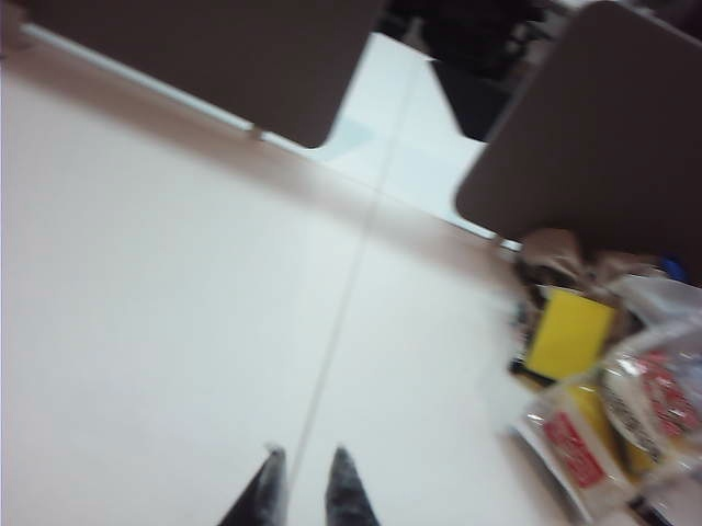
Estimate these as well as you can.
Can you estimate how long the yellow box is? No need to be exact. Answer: 10 cm
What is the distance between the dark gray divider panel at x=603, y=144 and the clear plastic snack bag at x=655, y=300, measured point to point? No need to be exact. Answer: 20 cm
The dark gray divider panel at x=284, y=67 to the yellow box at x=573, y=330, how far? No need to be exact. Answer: 48 cm
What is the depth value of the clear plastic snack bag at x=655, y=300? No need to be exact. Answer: 56 cm
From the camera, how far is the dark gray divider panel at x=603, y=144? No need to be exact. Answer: 62 cm
